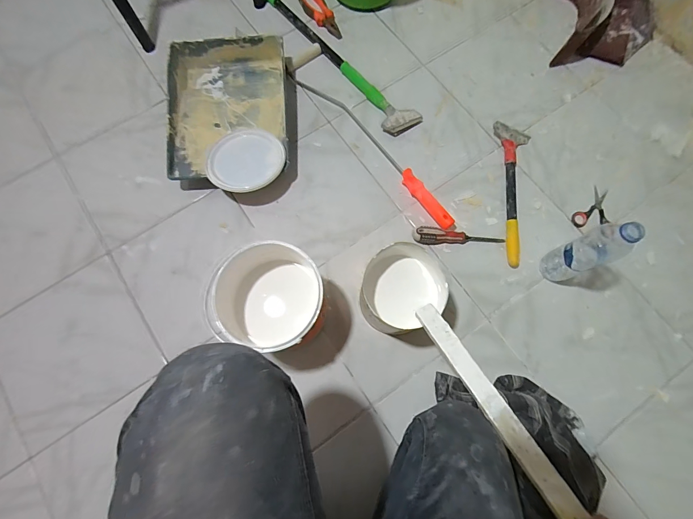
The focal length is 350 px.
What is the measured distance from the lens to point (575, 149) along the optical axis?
2.761ft

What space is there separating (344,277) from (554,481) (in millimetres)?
488

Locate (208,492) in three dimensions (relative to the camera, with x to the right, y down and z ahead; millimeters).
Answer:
(-100, 170, 251)

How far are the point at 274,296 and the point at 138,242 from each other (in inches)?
14.97

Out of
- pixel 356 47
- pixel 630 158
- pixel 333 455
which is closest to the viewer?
pixel 333 455

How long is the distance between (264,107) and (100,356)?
26.65 inches

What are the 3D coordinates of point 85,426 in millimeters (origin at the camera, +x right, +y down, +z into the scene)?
(-535, 343, 707)

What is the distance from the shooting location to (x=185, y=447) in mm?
256

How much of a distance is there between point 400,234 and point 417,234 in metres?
0.048

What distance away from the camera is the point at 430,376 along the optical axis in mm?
700

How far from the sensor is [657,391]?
2.249 ft

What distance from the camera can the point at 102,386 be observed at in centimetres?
69.0

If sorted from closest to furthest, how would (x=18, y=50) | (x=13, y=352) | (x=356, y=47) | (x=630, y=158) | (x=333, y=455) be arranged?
(x=333, y=455), (x=13, y=352), (x=630, y=158), (x=356, y=47), (x=18, y=50)

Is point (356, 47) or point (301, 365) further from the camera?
point (356, 47)

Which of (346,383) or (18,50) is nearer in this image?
(346,383)

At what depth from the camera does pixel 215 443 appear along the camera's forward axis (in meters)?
0.262

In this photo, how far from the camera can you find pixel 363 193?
2.700ft

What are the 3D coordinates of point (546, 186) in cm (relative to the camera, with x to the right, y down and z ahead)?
(47.2, -17.2, 81.4)

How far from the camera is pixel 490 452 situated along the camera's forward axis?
511 mm

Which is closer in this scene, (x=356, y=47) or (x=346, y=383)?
(x=346, y=383)

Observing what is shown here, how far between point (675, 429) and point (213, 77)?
1.325 m

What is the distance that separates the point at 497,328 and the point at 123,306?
80.1 centimetres

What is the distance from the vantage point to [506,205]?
0.798 metres
